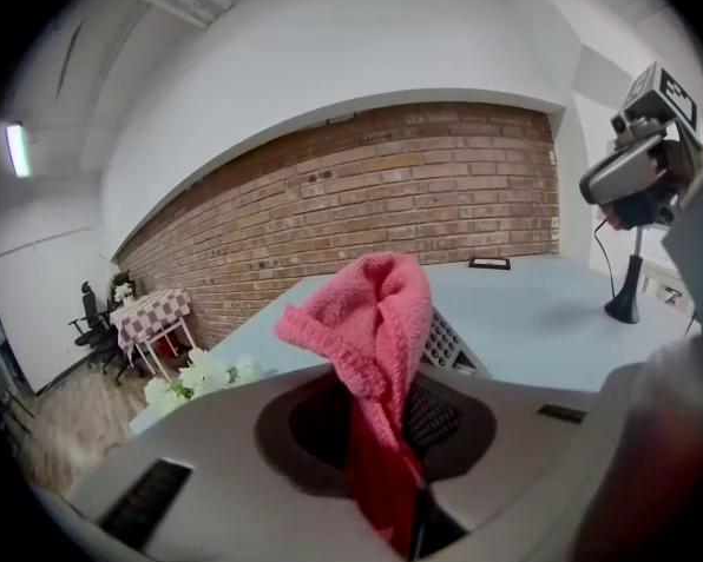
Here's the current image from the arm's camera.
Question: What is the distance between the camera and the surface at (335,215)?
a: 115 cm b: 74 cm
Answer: b: 74 cm

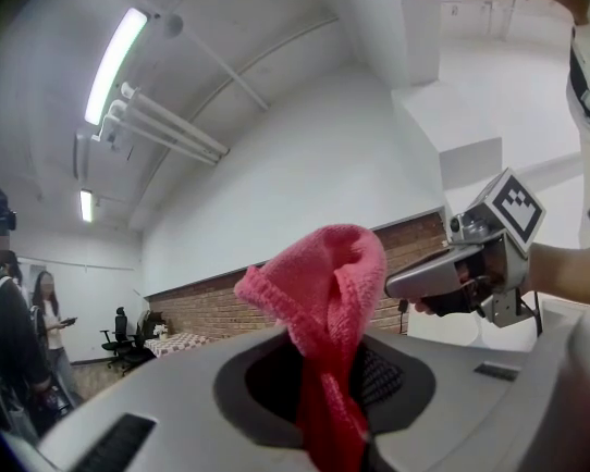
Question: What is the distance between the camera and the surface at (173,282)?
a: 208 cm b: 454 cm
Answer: a: 208 cm

